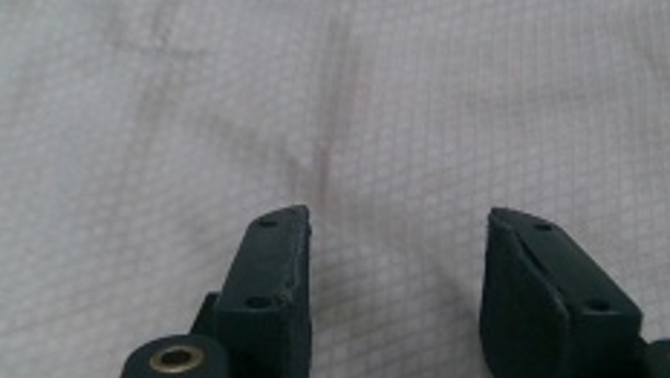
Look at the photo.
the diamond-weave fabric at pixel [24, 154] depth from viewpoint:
13.1 centimeters
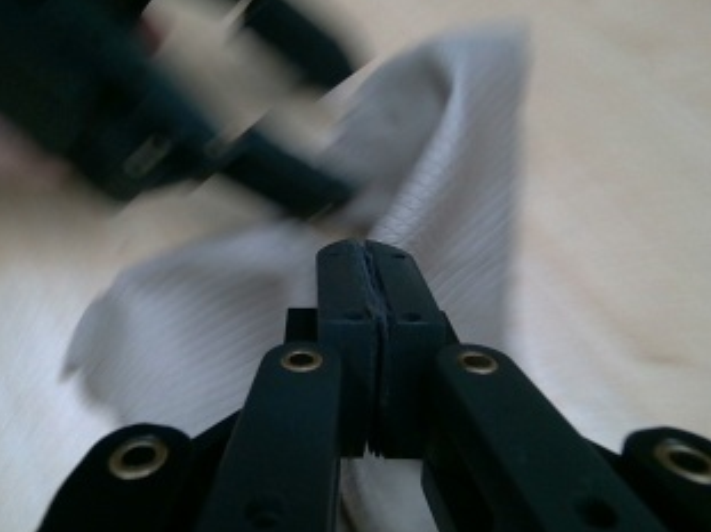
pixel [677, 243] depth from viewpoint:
18.3 centimeters
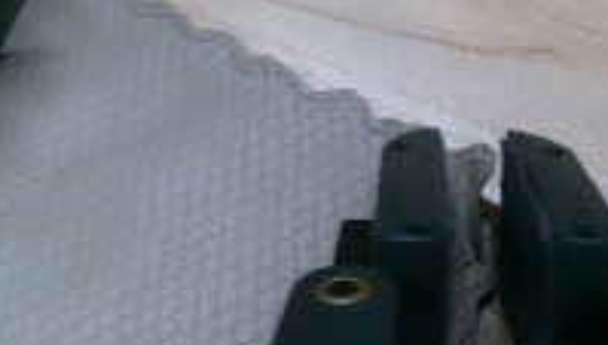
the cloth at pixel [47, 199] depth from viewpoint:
12.7 centimeters
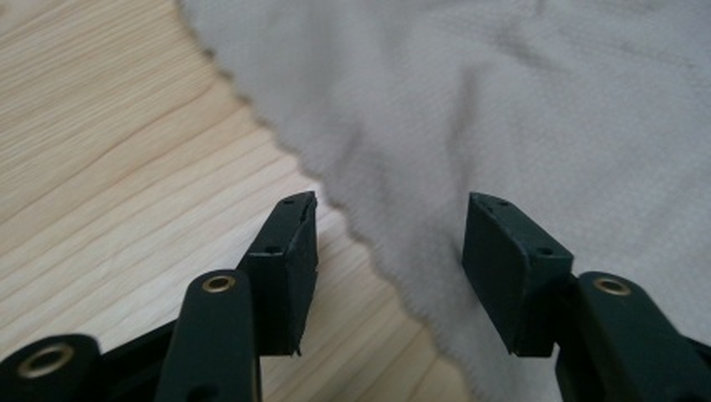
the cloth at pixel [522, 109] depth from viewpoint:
13.3 centimeters
